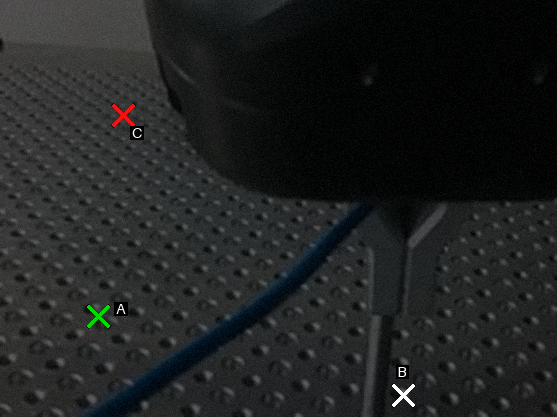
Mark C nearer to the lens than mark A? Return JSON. {"estimate": false}
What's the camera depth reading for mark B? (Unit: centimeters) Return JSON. {"estimate_cm": 30.5}
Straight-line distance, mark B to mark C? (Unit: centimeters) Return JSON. {"estimate_cm": 33.8}
